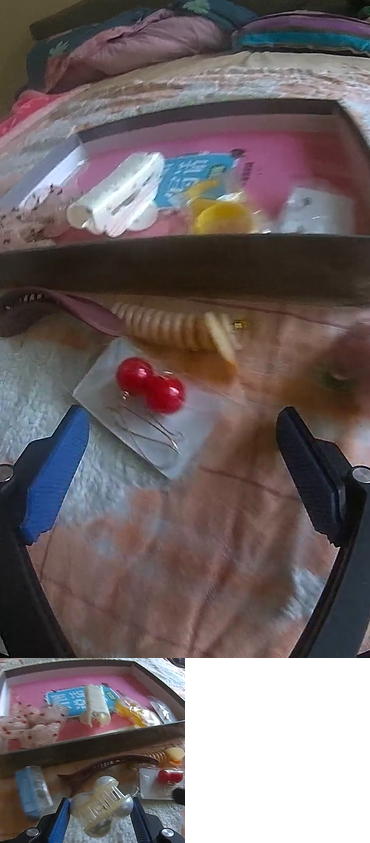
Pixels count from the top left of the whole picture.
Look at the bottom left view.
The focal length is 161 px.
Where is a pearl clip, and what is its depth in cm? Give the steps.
Pixel: (102, 806)
Edge pixels: (81, 824), (119, 790)
Apparent span = √((119 − 81)² + (824 − 790)²) = 51 px
Physical span ≈ 3.5 cm
Distance from the camera = focal length × physical span ÷ apparent span = 161 × 3.5 ÷ 51 = 11.0 cm
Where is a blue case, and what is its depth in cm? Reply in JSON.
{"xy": [33, 791], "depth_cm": 12.6}
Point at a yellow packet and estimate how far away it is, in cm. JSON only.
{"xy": [136, 715], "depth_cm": 22.2}
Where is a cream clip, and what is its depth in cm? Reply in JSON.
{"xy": [96, 707], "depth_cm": 18.4}
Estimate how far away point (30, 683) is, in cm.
27.1
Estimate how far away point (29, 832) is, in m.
0.074
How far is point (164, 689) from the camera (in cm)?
27.8
